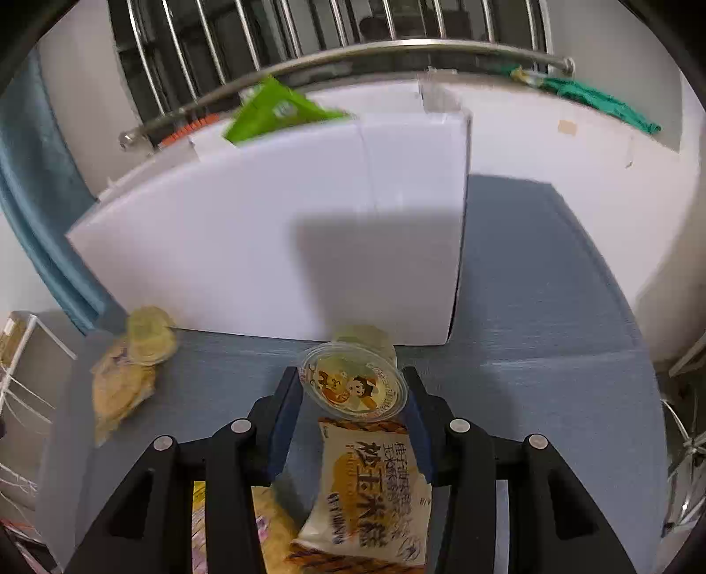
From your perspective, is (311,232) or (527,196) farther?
(527,196)

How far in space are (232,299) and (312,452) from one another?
0.305 ft

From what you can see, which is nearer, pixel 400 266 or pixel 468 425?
pixel 468 425

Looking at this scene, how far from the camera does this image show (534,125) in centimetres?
21.0

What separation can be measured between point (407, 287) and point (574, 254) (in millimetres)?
180

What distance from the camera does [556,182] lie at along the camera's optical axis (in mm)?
253

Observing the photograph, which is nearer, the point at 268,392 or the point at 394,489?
the point at 394,489

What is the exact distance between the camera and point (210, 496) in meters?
0.04

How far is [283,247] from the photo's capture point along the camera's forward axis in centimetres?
10.7

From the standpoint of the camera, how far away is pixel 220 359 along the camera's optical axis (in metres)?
0.17

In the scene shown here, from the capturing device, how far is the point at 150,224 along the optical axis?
10.6 cm

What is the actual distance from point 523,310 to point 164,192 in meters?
0.21

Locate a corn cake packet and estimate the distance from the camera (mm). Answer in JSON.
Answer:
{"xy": [374, 485], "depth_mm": 90}

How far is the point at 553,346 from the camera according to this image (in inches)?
4.98

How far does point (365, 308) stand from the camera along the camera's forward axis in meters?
0.13

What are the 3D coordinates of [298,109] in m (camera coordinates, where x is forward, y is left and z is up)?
(0.146, 0.033, 0.131)

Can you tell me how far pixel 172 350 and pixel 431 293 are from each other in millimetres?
189

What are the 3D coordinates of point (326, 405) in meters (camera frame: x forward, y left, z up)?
(0.112, 0.010, -0.044)
